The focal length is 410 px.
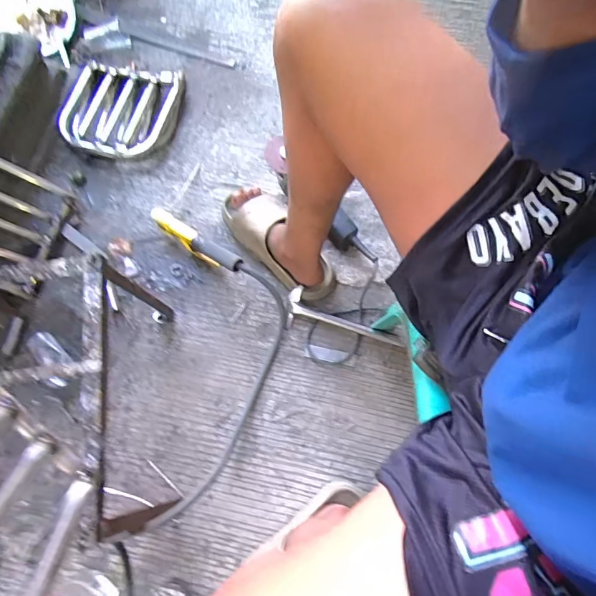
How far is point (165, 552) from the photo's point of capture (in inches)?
28.40

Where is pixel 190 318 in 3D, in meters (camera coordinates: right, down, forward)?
(-0.224, 0.042, 0.846)

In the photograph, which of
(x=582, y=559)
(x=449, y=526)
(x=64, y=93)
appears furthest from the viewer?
(x=64, y=93)

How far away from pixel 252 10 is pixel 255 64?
19.6 centimetres

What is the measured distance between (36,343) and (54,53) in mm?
747

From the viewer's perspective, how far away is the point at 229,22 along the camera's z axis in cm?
108.6

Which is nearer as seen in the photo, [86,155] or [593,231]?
[593,231]

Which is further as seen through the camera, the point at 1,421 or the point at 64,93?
the point at 64,93

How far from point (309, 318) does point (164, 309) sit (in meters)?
0.290

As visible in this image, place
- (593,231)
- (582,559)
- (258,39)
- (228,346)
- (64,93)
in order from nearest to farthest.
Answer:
(582,559)
(593,231)
(228,346)
(64,93)
(258,39)

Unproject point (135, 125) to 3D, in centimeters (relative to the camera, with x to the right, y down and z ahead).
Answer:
(-38.0, -40.3, 95.4)

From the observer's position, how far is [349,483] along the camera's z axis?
72.8 cm

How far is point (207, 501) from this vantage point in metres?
0.741

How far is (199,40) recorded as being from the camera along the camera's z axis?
1062mm

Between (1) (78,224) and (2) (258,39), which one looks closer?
(1) (78,224)

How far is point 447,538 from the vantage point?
31.3 centimetres

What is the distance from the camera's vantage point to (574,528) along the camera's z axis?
0.224m

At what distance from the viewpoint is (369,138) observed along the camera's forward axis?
1.265ft

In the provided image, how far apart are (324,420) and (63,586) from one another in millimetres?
501

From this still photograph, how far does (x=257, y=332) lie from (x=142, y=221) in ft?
1.191

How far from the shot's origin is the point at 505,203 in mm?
373

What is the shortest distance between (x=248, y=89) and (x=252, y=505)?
0.932 m

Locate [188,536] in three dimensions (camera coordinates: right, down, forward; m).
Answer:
(-0.195, 0.426, 0.727)
